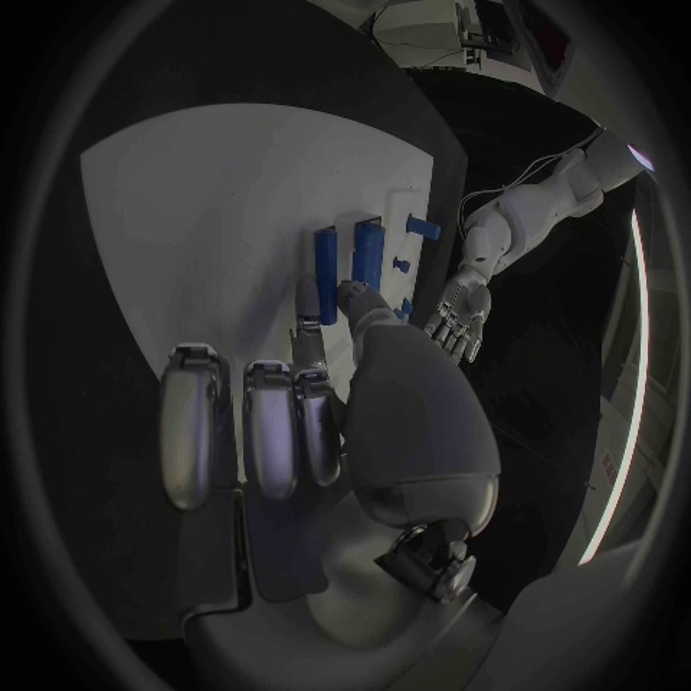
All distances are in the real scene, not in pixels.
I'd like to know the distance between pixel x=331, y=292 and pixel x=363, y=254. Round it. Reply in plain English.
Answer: Straight line: 0.04 meters.
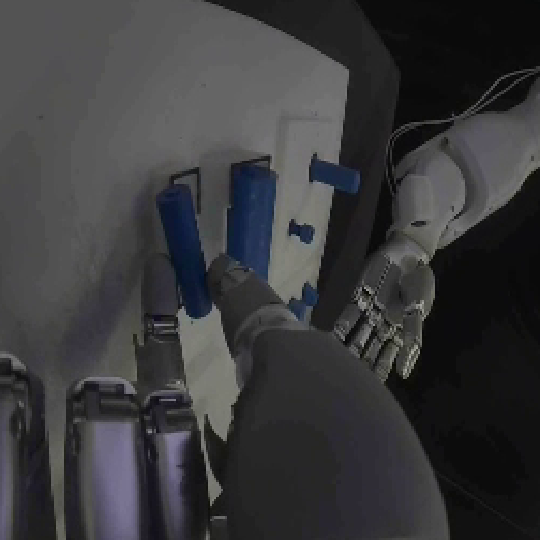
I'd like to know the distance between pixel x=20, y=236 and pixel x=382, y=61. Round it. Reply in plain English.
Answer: Straight line: 0.54 meters.
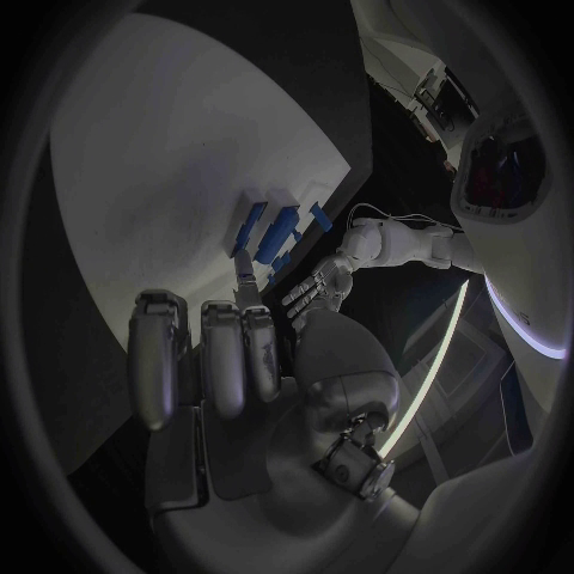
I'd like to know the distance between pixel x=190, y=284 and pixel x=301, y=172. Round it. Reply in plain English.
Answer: Straight line: 0.15 meters.
